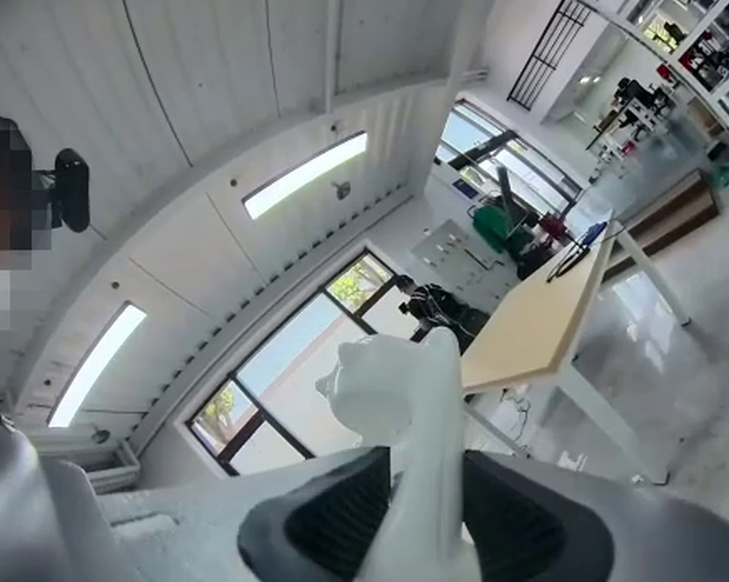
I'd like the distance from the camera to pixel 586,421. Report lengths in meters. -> 0.89
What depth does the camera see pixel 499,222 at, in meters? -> 3.46
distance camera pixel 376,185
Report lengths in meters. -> 3.47
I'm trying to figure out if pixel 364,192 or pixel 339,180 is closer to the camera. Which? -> pixel 339,180
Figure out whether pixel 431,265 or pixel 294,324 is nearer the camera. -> pixel 431,265
